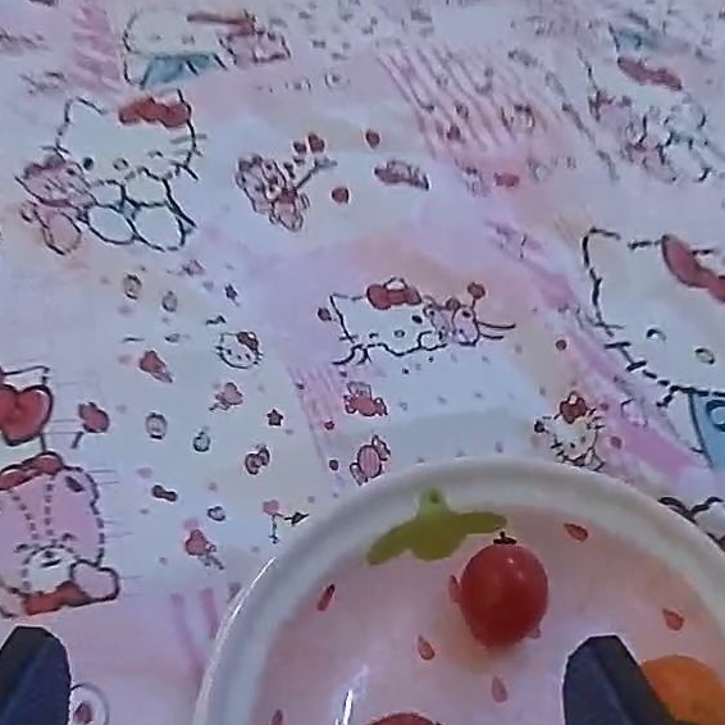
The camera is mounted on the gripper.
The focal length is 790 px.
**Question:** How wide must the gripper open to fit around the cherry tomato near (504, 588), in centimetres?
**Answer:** 3.1

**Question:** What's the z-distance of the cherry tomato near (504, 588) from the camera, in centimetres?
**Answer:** 24.5

